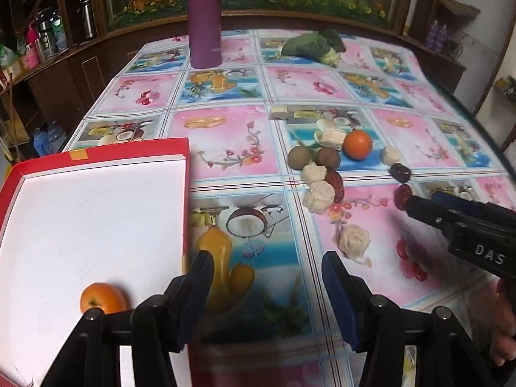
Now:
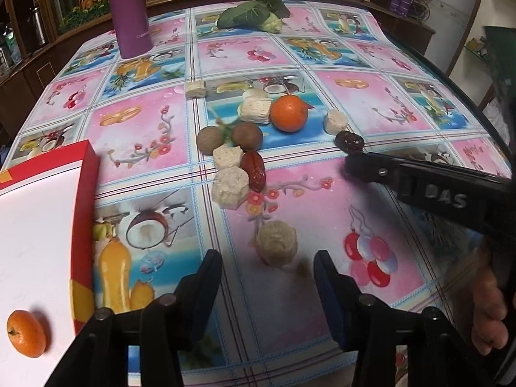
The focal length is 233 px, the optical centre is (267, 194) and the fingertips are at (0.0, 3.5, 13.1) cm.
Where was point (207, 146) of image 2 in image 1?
[298, 162]
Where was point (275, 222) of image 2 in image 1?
[353, 226]
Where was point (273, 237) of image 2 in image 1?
[355, 235]
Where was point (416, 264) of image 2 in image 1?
[446, 268]
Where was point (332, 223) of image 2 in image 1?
[388, 231]
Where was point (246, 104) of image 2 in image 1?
[326, 133]
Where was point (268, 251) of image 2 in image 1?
[351, 244]
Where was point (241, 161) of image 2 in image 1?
[325, 177]
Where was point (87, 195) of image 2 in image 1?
[188, 186]
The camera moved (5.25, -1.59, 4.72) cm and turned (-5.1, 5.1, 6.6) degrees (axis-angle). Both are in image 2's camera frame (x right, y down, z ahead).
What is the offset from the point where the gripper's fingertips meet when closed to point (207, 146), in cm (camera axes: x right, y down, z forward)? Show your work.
Same point in image 1: (298, 162)
Lens distortion: small
Without the rotation = (298, 162) rotated by (5.1, -5.1, -6.6) degrees = (272, 139)
Shift in x = 272 - 207 = 65 px
Pixels from centre = 272 - 267 = 5 px
Depth = (focal length * move right - pixels from centre * move ahead) / shift = (233 * 5.25 - 5 * 4.72) / 65 = (1223.25 - 23.6) / 65 = 1199.65 / 65 = 18.5 cm
Right of the camera: about -5.0 cm
Down from the camera: about -4.0 cm
From the fingertips = (right, down, depth) - fingertips = (-5.0, -4.0, 18.5) - (0.0, 3.5, 13.1) = (-5.0, -7.5, 5.4) cm
Is that point where the fingertips would close? no
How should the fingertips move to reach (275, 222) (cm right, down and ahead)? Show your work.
Same point in image 1: (353, 226)
Lens distortion: too large to triangulate
Depth by eye: about 14.3 cm
Right of the camera = (x - centre x) * depth / focal length = (275 - 267) * 14.3 / 233 = 0.5 cm
Down from the camera = (y - centre y) * depth / focal length = (222 - 194) * 14.3 / 233 = 1.7 cm
From the fingertips = (right, down, depth) - fingertips = (0.5, 1.7, 14.3) - (0.0, 3.5, 13.1) = (0.5, -1.8, 1.2) cm
Is that point where the fingertips would close? no
